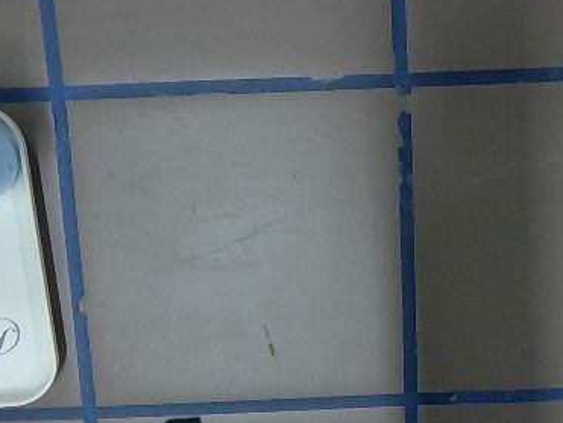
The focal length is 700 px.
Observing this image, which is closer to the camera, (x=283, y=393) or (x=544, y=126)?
(x=544, y=126)

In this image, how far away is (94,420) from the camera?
561 mm

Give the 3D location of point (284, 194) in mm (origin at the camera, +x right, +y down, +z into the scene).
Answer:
(2, -12, 509)

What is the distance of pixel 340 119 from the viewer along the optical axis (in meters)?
0.493

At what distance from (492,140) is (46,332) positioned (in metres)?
0.355

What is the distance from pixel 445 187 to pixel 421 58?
9.3cm

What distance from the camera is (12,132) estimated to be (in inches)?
20.12

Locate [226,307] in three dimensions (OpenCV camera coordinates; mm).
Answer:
(-40, 70, 532)

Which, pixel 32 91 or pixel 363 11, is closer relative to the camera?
pixel 363 11

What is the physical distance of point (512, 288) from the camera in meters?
0.507

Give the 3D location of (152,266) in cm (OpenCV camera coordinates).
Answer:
(-9.3, 4.0, 53.1)

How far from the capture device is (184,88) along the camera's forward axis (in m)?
0.501

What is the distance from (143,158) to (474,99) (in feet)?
0.782

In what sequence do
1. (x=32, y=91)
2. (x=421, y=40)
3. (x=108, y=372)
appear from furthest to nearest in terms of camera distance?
1. (x=108, y=372)
2. (x=32, y=91)
3. (x=421, y=40)

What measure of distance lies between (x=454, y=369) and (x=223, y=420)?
0.588 feet

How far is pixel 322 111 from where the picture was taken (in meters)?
0.494

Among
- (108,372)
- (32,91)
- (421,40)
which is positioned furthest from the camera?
(108,372)

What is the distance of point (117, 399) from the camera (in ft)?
1.824

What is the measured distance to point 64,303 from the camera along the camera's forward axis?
1.782 feet

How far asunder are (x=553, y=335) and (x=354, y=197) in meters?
0.182

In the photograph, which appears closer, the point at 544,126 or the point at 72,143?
the point at 544,126

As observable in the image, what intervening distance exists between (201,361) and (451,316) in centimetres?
19.0

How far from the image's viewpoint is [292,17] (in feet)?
1.581
